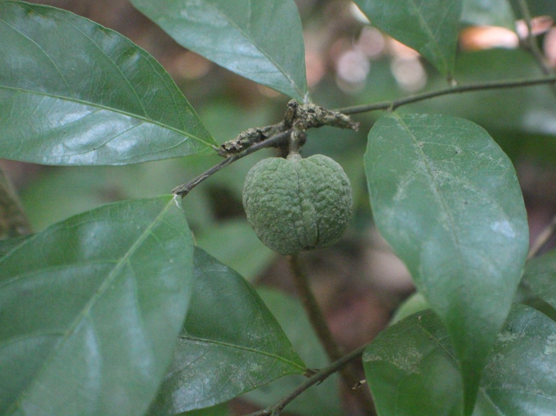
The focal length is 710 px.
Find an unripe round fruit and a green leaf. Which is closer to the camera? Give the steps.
Unripe round fruit: pixel (298, 202), depth ≈ 20.6 cm
Green leaf: pixel (450, 222), depth ≈ 17.4 cm
Compare the depths: 17.4 < 20.6
Closer: green leaf
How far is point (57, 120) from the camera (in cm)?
20.1
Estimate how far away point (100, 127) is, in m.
0.204
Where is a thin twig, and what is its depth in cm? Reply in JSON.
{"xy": [378, 105], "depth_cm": 22.6}
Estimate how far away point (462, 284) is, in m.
0.165
